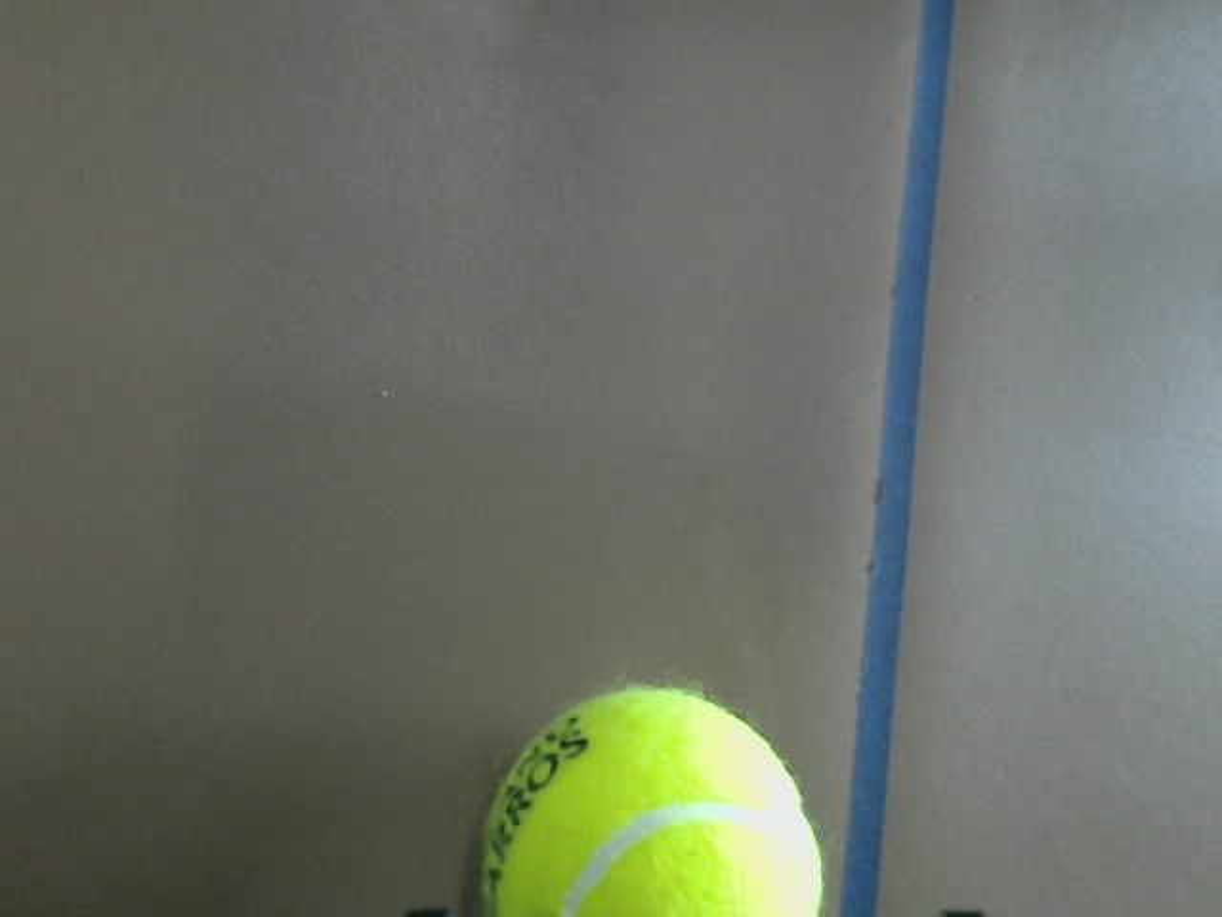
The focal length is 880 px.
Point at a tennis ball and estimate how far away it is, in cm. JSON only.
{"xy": [652, 807], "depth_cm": 15.7}
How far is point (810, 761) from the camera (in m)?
0.23
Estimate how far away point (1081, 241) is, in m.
0.27
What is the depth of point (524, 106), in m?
0.23
